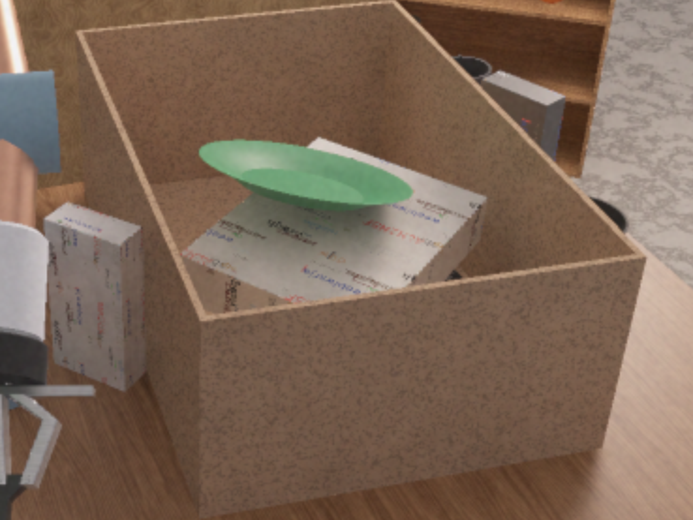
I want to know how far point (361, 194) is from the camera. Answer in metres. 1.36 m.
distance the plate at (305, 175) and point (462, 231)
Answer in metres. About 0.17 m, straight-line.
how about point (318, 453), is it farther than 0.67 m from the camera Yes.
Is it the plate at (305, 175) or point (209, 321) that's farther from the camera? The plate at (305, 175) sits farther back.
Could you estimate how far the box at (96, 295) is from the camera? Answer in metres. About 1.26 m.
What's the range from the camera to point (462, 231)? Answer in metres. The depth is 1.36 m.
How far is point (404, 406) from me, looking through this camera? Answer in metres. Depth: 1.18 m.
Depth of point (601, 389) from the viewer? Answer in metres. I'd say 1.25 m.
